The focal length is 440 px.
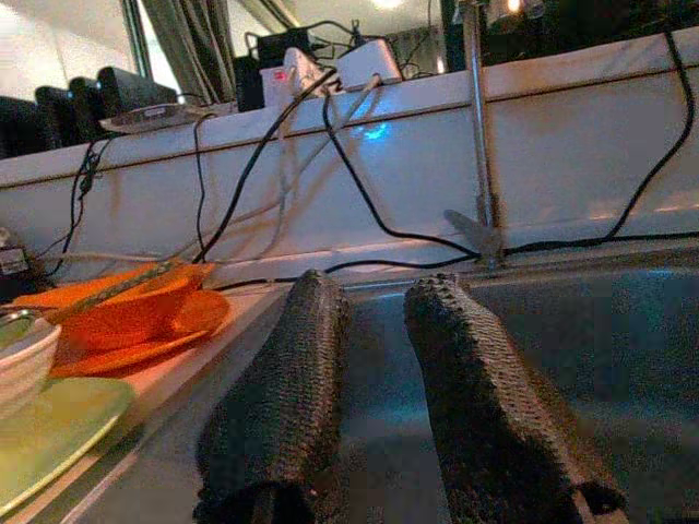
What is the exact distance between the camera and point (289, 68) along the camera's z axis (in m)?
0.549

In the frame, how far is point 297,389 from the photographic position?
0.063 m

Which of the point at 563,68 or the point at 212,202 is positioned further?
the point at 212,202

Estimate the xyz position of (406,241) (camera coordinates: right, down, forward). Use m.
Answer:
(0.071, -0.016, 0.551)

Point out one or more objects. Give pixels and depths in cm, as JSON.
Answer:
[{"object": "orange plates", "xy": [121, 311], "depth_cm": 37.7}]

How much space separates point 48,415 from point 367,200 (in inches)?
14.57

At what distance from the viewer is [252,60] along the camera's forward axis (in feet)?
1.984

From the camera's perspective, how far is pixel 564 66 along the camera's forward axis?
46.2 centimetres

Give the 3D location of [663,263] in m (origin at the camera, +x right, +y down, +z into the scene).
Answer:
(0.304, 0.010, 0.418)

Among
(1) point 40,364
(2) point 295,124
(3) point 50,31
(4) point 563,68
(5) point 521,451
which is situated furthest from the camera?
(3) point 50,31

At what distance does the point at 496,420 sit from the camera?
6.1 centimetres

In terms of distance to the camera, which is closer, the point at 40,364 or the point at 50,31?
the point at 40,364

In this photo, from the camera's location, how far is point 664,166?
1.575 feet

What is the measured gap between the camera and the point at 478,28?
0.444m

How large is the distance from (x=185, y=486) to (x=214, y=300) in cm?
29.7

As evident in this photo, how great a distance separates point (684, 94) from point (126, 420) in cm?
59.6

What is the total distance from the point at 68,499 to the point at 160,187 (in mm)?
469

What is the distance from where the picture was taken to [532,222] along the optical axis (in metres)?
0.525
